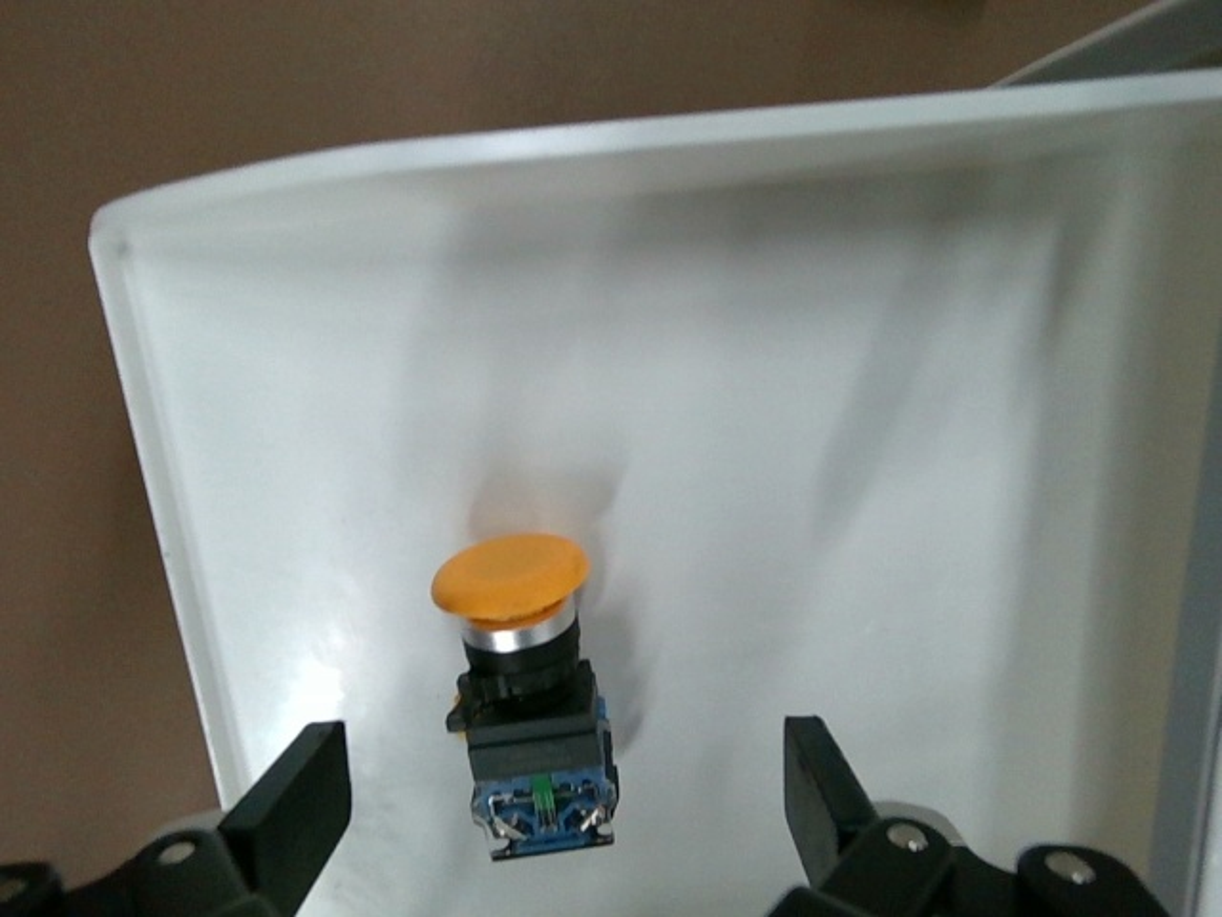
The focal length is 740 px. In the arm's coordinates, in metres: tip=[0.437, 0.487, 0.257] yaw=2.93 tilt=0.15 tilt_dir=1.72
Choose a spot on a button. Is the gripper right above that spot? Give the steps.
Button: at (520, 673)
Where the gripper would land: (567, 698)
Offset right in the image ≈ -0.010 m
Offset up in the image ≈ 0.008 m
Image right, in the arm's axes = (cos(yaw), sin(yaw)) = (cos(2.93), sin(2.93)) = (-0.978, 0.210)
Image up, in the arm's axes = (-sin(yaw), cos(yaw)) = (-0.210, -0.978)
Move = offset right · image right + offset up · image up = -0.010 · (-0.978, 0.210) + 0.008 · (-0.210, -0.978) = (0.008, -0.010) m
Target = tip + move = (0.437, 0.487) + (0.008, -0.010) = (0.445, 0.477) m
Length of the move = √(0.008² + (-0.010)²) = 0.013 m
Lined up (within 0.02 m)? 0.013 < 0.02, so yes
